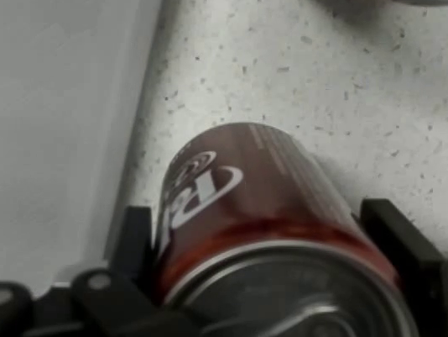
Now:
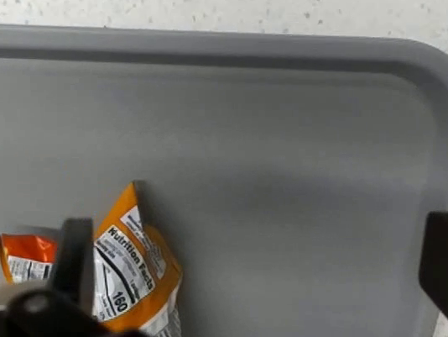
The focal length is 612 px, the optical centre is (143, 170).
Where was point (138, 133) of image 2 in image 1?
out of view
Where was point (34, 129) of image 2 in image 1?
out of view
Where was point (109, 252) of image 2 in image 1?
out of view
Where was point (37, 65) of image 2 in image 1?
out of view
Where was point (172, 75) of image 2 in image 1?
out of view
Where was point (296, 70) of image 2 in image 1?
out of view
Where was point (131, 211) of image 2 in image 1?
out of view
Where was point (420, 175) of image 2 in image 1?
out of view
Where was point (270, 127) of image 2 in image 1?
out of view
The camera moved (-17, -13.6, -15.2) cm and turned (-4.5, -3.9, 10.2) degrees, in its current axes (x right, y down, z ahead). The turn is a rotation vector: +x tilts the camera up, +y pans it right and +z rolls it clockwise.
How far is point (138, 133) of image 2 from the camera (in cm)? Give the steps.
Match in image 1: out of view, so can't triangulate
Depth by eye ≈ 34.6 cm
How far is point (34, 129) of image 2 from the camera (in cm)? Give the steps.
Match in image 1: out of view, so can't triangulate
Depth by eye ≈ 34.7 cm
